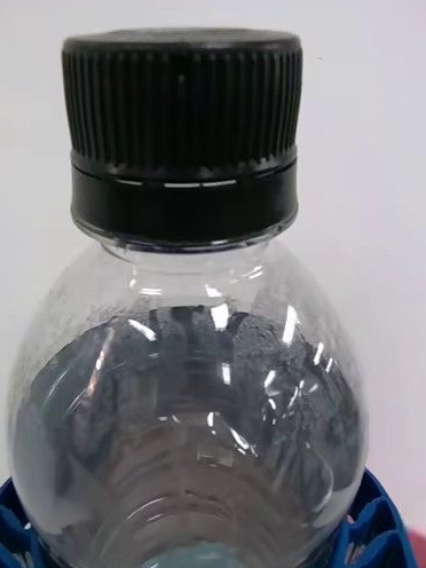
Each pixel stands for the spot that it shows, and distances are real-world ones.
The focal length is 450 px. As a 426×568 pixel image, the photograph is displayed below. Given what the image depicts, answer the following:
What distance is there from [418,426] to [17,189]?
409 millimetres

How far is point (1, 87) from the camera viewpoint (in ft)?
1.04

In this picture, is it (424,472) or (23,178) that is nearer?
(23,178)

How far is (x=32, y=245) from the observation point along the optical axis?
297mm

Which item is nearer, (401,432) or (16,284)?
(16,284)

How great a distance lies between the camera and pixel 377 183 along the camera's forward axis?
367mm

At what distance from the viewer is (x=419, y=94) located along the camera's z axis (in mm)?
377

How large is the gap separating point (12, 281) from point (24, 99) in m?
0.13

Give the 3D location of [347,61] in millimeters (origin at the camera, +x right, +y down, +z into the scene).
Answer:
(106, -176, 367)

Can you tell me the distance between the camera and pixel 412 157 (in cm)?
37.6

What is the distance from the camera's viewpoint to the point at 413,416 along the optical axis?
429 mm

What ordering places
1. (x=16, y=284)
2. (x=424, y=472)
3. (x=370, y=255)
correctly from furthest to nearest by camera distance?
(x=424, y=472), (x=370, y=255), (x=16, y=284)

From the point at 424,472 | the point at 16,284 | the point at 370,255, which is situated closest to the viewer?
the point at 16,284

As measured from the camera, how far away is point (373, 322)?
0.39 m

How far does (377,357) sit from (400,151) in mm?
173

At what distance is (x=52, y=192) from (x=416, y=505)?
1.484 feet

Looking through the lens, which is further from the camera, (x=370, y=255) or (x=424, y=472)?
(x=424, y=472)

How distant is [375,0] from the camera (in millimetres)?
376

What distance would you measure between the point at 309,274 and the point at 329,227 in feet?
0.13

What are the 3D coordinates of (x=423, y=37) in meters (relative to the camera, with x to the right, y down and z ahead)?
(0.169, -0.199, 0.377)

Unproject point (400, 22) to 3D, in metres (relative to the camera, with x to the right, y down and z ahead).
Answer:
(0.150, -0.211, 0.376)

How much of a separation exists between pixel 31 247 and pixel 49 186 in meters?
0.05

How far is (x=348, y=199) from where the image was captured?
0.36 meters
